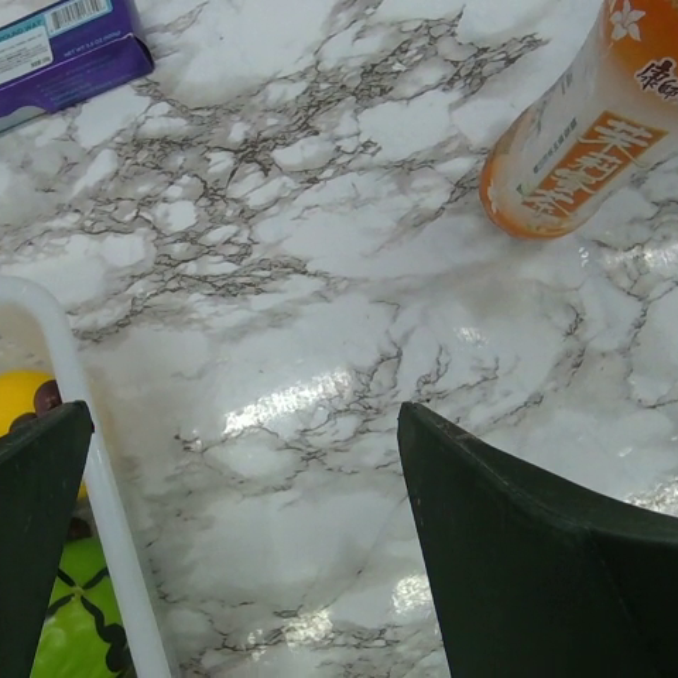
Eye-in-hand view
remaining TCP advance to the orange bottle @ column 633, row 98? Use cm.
10.1 centimetres.
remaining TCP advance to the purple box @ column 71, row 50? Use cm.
29.8 centimetres.
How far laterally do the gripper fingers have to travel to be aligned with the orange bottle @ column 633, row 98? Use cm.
Right: 13.1 centimetres.
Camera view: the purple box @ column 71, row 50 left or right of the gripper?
Left.
